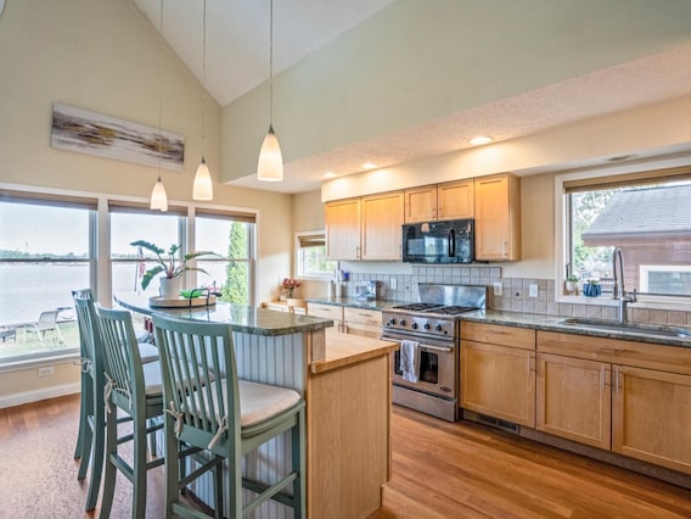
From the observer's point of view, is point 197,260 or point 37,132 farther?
point 197,260

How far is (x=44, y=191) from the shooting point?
3.69 metres

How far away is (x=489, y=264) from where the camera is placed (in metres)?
3.80

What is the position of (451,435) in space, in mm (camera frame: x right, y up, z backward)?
(856, -1421, -3094)

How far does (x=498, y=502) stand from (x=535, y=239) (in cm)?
222

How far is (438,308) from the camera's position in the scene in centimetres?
378

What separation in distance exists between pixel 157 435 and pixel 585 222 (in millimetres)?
3851

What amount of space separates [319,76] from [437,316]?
2.57 metres

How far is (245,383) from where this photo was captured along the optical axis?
6.02 ft

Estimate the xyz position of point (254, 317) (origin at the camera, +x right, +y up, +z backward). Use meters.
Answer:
(-0.46, -0.29, -1.88)

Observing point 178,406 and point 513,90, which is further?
point 513,90

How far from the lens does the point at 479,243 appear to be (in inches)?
141

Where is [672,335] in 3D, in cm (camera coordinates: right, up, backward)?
(228, -53, -274)

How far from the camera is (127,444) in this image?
2.88 m

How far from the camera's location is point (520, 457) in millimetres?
2775

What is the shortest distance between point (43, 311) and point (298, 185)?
3262mm

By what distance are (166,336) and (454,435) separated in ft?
8.23

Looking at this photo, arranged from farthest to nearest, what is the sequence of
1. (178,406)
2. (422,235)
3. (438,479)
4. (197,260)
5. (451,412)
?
(197,260), (422,235), (451,412), (438,479), (178,406)

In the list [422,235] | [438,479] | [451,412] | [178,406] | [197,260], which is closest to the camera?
[178,406]

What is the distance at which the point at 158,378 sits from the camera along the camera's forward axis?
1.89 metres

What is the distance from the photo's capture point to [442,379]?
3.38m

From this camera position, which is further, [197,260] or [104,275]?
[197,260]

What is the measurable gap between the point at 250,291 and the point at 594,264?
4.17 meters
